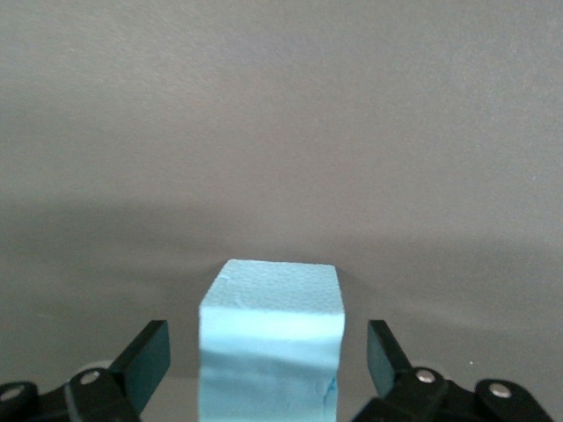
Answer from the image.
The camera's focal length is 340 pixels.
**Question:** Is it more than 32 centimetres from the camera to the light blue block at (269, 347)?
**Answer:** No.

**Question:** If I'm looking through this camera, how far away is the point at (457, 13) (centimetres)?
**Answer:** Depth: 16.2 centimetres.

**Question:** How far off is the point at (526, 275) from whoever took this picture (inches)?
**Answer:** Roughly 7.2 inches from the viewpoint.

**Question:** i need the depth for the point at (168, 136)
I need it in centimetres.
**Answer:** Somewhere near 17.8 centimetres.

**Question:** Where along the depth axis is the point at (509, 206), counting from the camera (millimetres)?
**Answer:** About 176 millimetres from the camera.

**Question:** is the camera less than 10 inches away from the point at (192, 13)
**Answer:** Yes.

